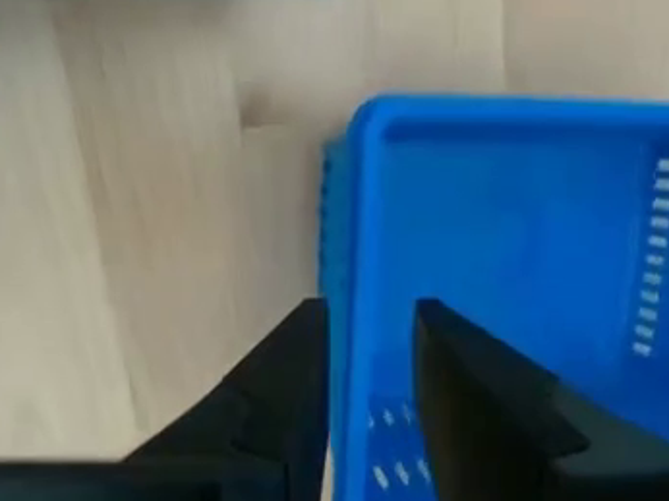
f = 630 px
Is the gripper to the left of the blue basket at (586,293) in the image? True or false?
true
From the tips of the fingers, how far forward along the approach axis is the blue basket at (586,293)? Answer in m. No need to be exact.
0.13
